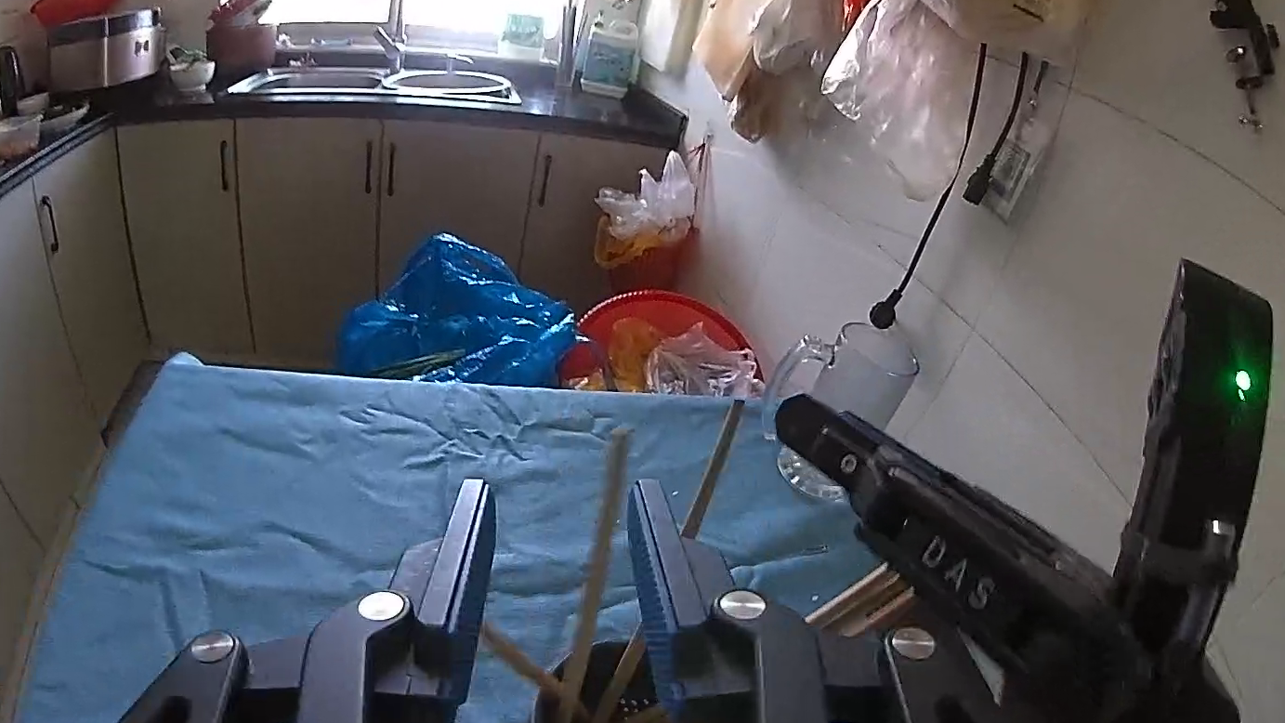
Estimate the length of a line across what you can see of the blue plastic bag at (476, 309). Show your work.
Physical size ≈ 29.6 cm
Opposite edges: (366, 303), (572, 315)
Size in pixels = sqrt((572 - 366)^2 + (315 - 303)^2) = 206 px
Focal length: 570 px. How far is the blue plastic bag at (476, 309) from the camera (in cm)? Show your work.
Distance = focal length * physical size / size in pixels = 570 * 29.6 / 206 = 81.9 cm
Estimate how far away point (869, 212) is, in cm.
70.9
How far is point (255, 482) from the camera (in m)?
0.385
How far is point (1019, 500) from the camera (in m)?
0.444
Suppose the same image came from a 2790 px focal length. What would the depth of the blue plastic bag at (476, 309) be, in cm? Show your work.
Distance = focal length * physical size / size in pixels = 2790 * 29.6 / 206 = 400.9 cm
